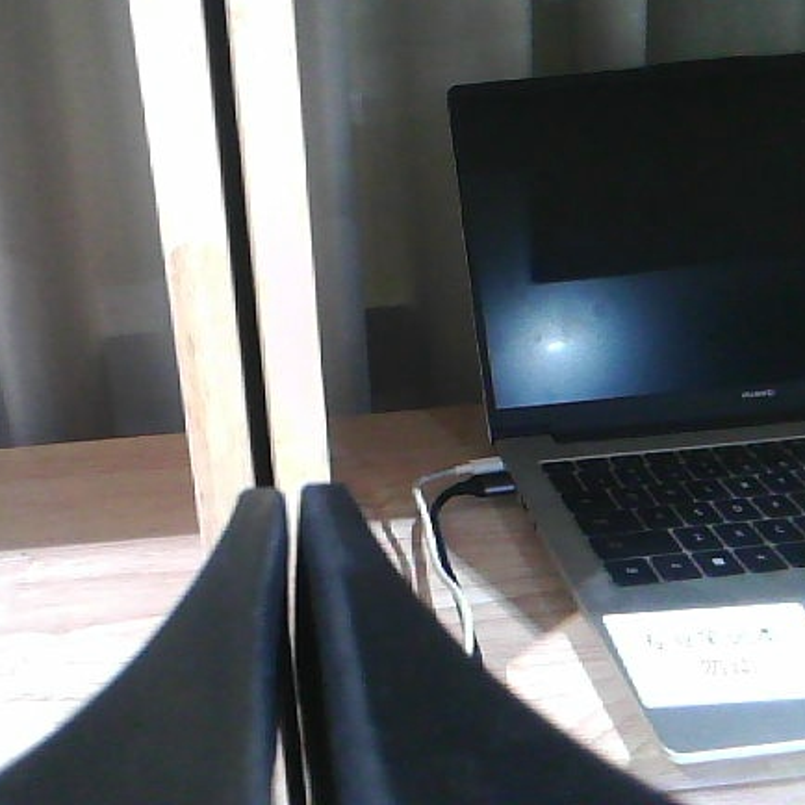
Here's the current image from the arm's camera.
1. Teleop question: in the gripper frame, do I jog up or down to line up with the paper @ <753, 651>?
down
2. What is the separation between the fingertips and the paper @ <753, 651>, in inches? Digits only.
12.4
